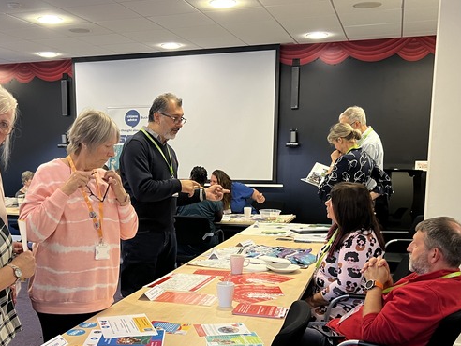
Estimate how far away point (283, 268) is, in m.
3.076
